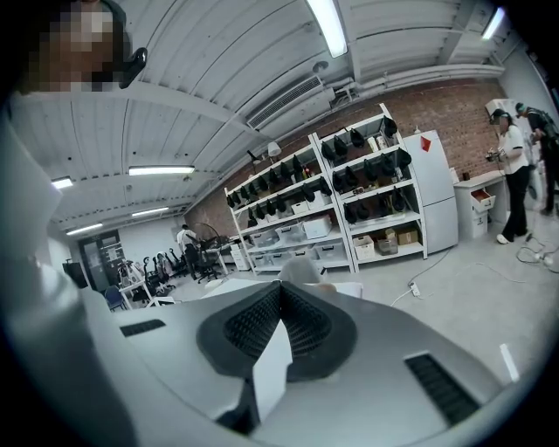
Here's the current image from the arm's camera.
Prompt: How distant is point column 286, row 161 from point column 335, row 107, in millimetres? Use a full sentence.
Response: The segment joining point column 335, row 107 and point column 286, row 161 has a length of 1396 mm.

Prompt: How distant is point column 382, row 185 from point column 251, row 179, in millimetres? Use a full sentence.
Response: The segment joining point column 251, row 179 and point column 382, row 185 has a length of 2183 mm.

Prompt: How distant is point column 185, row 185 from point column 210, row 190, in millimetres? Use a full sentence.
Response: The segment joining point column 210, row 190 and point column 185, row 185 has a length of 856 mm.

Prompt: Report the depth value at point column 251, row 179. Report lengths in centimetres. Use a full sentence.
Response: The camera sees point column 251, row 179 at a depth of 234.0 cm.

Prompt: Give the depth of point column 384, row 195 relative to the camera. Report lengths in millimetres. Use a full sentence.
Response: From the lens, point column 384, row 195 is about 1416 mm away.

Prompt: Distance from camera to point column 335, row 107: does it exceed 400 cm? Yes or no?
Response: No

